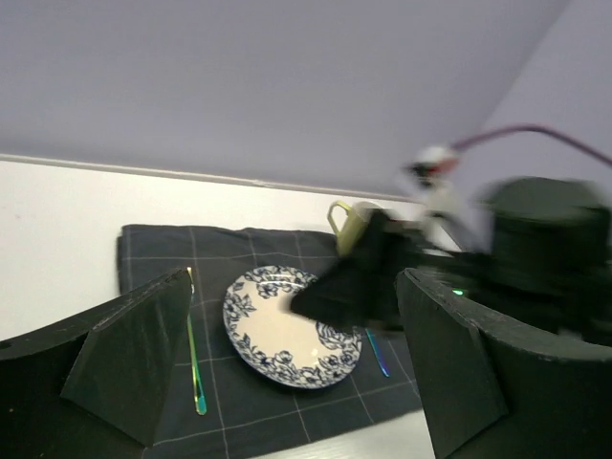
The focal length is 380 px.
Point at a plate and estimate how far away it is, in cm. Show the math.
Location: (300, 353)
Edge pixels: (245, 274), (331, 385)
Size in pixels = sqrt((331 - 245)^2 + (385 - 274)^2) = 140 px
Actual size ≈ 20.9 cm
Depth = focal length * actual size / size in pixels = 380 * 20.9 / 140 = 56.7 cm
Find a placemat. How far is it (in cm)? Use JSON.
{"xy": [258, 416], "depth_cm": 44.4}
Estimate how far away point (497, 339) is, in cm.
7.8
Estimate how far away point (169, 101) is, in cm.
66.5
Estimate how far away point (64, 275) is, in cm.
48.8
